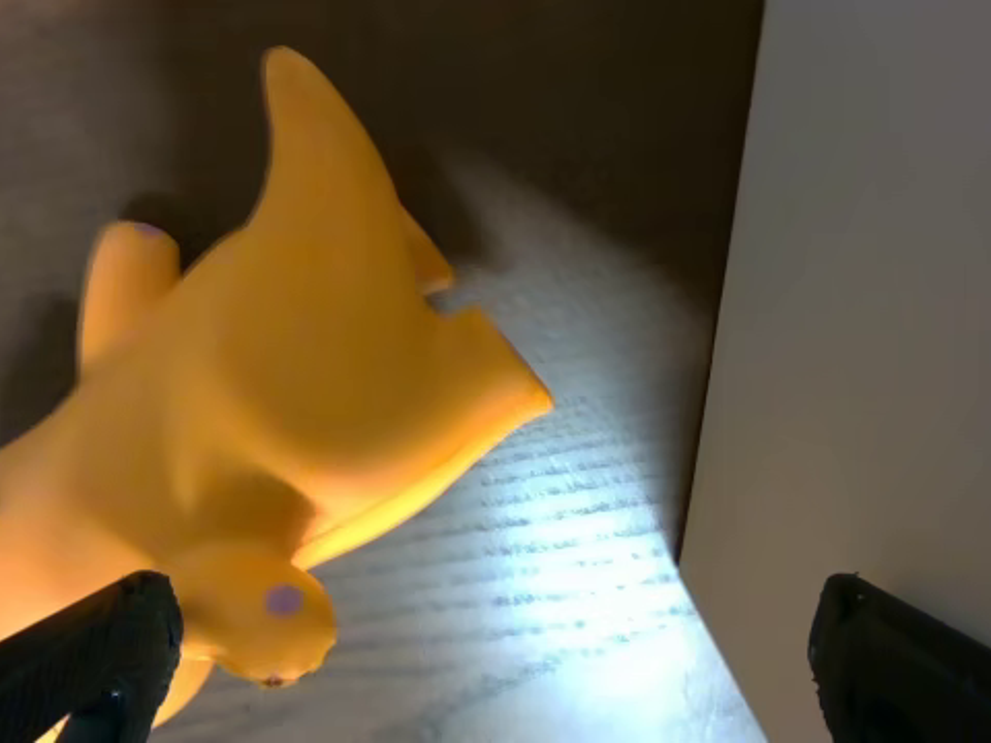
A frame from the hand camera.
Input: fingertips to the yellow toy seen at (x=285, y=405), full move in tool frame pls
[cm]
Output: 3.0 centimetres to the left, 2.2 centimetres up, 2.0 centimetres forward.
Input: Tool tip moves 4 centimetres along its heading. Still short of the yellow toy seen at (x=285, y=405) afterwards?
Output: Nope.
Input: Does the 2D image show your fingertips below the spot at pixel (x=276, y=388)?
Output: Yep.
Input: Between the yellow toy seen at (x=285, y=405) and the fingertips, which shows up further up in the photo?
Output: The yellow toy seen at (x=285, y=405).
